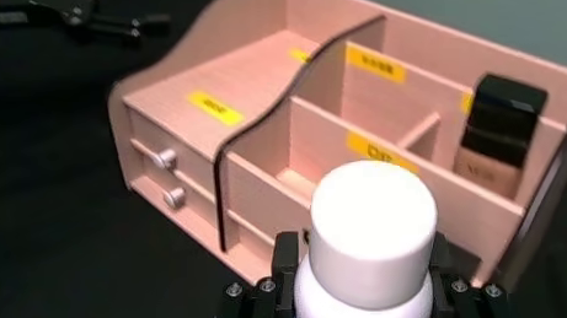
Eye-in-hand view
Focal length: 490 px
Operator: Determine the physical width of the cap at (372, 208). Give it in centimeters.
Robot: 3.1cm.
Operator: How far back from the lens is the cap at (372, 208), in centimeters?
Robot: 12.9cm.
